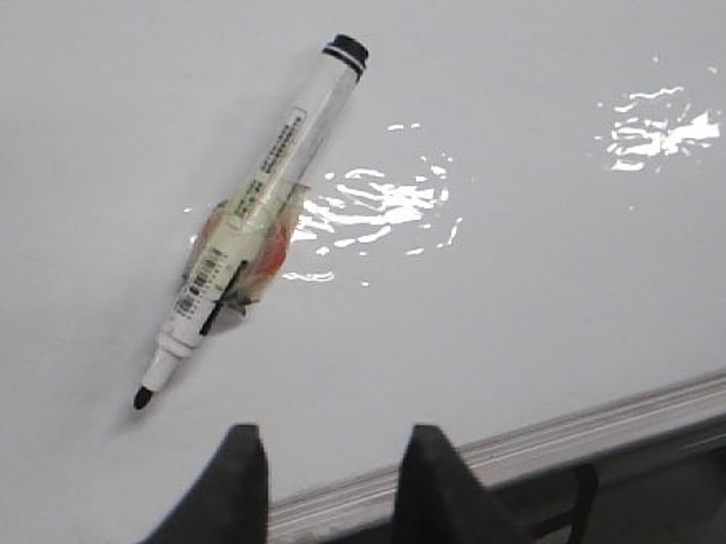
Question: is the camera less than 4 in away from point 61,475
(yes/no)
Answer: No.

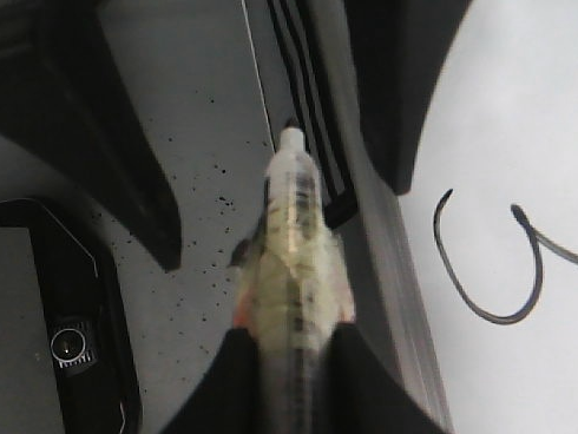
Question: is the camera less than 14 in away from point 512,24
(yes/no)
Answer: Yes.

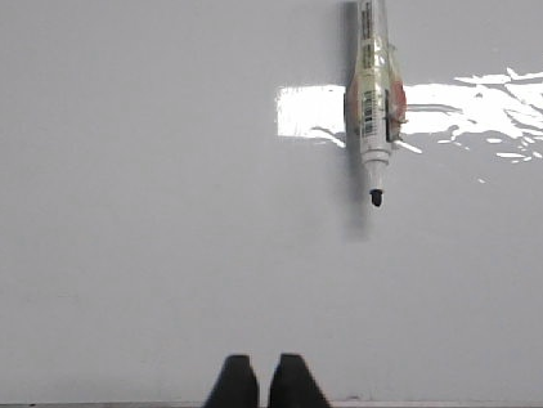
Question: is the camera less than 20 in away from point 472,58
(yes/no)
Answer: Yes.

